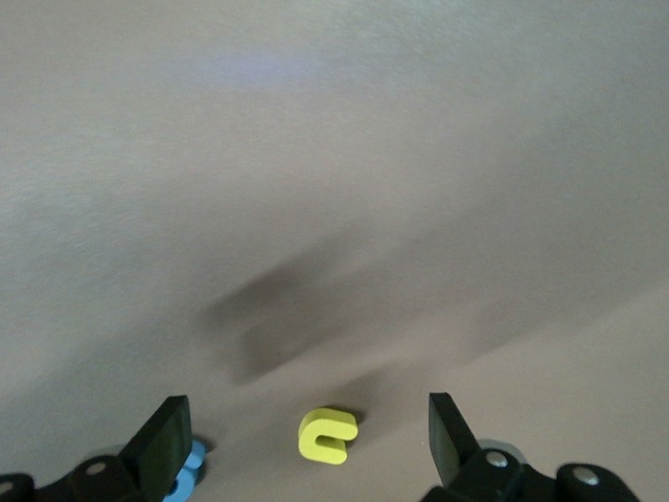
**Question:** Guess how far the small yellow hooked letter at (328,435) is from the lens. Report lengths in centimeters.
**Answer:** 18.0

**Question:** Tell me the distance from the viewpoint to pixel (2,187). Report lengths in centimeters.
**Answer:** 14.4

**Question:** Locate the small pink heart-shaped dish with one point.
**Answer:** No small pink heart-shaped dish in this image.

